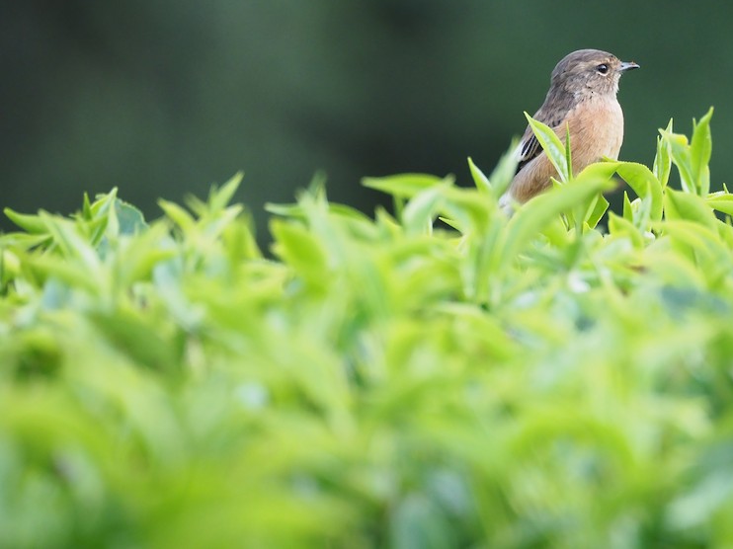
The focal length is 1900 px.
Input: Determine whether the small bird at pixel x=573, y=117 is wider than 2 centimeters. (yes/no)
Output: Yes.
Input: From the camera, how far is the small bird at pixel x=573, y=117? In centimeters, please.
Output: 106.5 centimeters.
